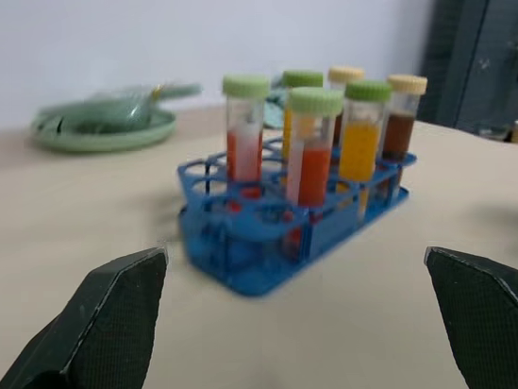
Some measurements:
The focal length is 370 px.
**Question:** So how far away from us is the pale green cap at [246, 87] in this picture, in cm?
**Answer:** I'd say 26.2 cm.

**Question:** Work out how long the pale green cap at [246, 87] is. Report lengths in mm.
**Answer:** 33 mm.

